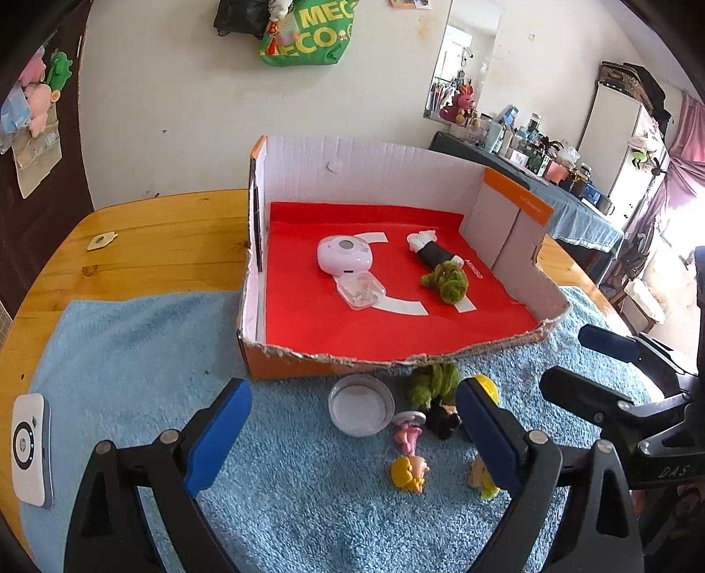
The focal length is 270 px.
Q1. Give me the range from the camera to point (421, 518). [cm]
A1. 11.9 cm from the camera.

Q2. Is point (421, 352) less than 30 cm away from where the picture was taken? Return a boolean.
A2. true

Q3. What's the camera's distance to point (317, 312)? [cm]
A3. I'd say 21.3 cm.

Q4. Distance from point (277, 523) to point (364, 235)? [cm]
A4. 29.1 cm

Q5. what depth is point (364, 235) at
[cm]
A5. It's roughly 31.1 cm from the lens.

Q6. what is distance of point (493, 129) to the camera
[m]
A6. Approximately 0.919 m.

